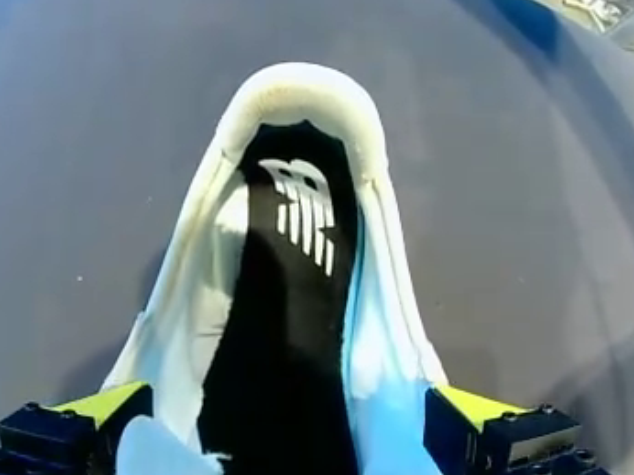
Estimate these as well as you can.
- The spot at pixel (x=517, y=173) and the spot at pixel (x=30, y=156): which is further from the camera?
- the spot at pixel (x=517, y=173)
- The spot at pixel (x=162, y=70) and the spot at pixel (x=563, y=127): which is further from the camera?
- the spot at pixel (x=563, y=127)
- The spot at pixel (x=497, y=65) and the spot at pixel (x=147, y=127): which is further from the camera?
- the spot at pixel (x=497, y=65)
